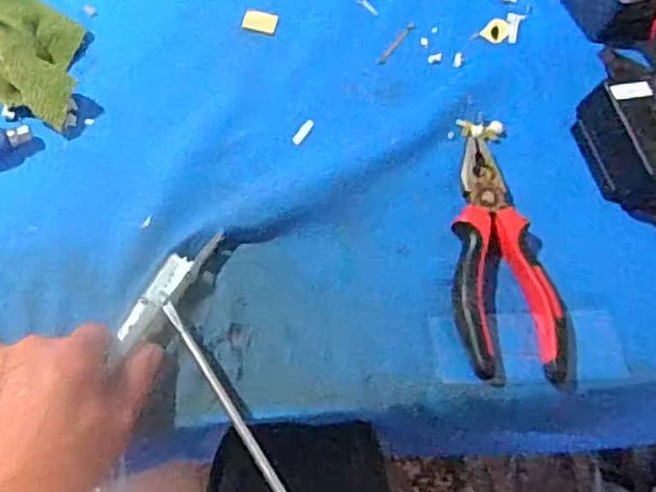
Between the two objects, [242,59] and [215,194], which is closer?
[215,194]

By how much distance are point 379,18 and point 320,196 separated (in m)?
0.17

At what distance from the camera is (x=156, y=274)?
0.39 metres

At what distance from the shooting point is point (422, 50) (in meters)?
0.52

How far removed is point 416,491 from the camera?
39.85 inches

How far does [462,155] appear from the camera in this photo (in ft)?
1.56

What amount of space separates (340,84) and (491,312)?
7.38 inches

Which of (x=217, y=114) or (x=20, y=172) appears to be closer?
(x=20, y=172)

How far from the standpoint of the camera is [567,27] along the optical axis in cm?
54.3

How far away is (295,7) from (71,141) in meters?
0.21

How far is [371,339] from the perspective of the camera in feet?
1.39

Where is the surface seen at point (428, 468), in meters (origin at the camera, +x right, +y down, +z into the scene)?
(0.129, 0.305, 1.012)

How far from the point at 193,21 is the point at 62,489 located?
348mm

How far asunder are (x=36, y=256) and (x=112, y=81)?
0.467 feet

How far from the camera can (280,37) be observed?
505 millimetres

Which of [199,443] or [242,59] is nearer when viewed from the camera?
[199,443]

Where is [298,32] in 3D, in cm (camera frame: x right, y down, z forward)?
(-2.3, -16.6, 50.9)

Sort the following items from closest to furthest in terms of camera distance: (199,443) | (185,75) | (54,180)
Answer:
(199,443), (54,180), (185,75)

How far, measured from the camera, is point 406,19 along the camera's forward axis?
52.8 cm

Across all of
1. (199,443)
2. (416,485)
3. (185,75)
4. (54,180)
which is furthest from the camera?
(416,485)

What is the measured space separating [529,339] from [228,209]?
198mm

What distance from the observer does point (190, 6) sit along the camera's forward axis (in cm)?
50.3

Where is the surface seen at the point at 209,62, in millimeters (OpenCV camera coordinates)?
(-90, -139, 487)
